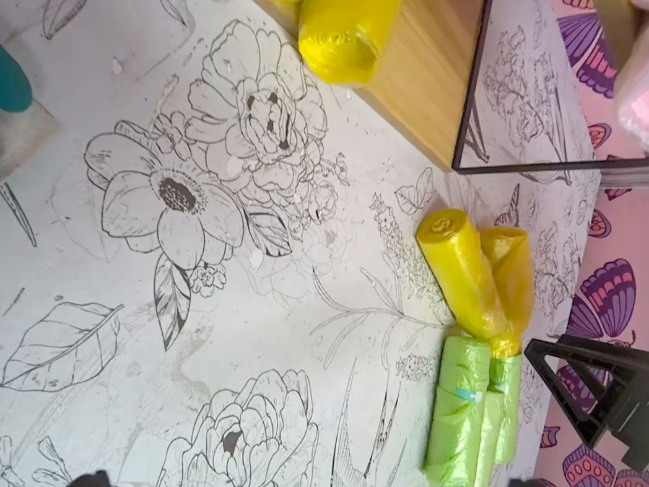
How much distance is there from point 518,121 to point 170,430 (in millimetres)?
545

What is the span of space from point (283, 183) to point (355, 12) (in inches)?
4.19

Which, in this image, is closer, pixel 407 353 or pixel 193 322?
pixel 193 322

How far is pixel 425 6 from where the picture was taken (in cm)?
37.8

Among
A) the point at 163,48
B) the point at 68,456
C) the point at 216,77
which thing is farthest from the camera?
the point at 216,77

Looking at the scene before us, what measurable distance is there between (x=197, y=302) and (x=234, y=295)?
0.025 m

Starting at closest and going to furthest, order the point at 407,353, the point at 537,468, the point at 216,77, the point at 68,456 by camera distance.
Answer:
1. the point at 68,456
2. the point at 216,77
3. the point at 407,353
4. the point at 537,468

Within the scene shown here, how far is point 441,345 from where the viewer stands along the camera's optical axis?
0.463m

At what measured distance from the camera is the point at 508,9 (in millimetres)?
524

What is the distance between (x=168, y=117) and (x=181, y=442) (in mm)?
178

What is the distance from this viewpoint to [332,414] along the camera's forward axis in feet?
1.116

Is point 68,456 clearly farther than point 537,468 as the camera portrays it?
No

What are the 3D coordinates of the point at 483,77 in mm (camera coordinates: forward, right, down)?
(491, 180, -176)

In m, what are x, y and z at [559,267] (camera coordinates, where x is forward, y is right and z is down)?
(0.746, 0.411, 0.043)

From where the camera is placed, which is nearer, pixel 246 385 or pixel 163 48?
pixel 163 48

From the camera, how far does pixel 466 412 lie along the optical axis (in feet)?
1.400

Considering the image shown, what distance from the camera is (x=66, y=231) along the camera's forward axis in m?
0.197

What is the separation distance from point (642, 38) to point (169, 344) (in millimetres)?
275

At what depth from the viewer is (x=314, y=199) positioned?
0.312m

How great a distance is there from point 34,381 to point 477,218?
45.9cm

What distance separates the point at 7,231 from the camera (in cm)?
18.0

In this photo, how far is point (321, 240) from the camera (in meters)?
0.319

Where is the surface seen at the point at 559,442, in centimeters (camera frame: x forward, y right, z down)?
(77.9, 43.9, 35.2)
